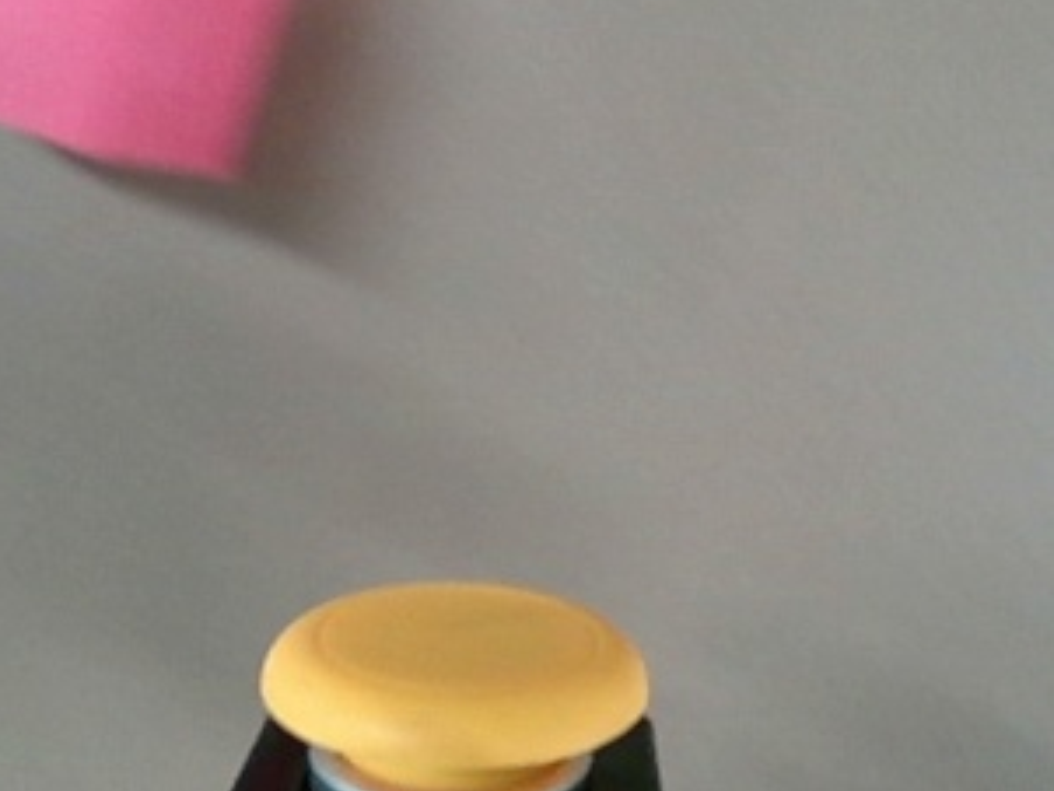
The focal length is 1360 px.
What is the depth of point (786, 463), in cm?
25.9
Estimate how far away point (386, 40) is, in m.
0.265
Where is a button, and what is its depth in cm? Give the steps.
Pixel: (453, 687)
Edge pixels: (264, 694), (649, 694)
Span in the image = 649 - 264 = 385 px
Actual span ≈ 3.8 cm
Depth = focal length * actual span / span in the image = 1360 * 3.8 / 385 = 13.4 cm
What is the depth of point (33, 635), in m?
0.288
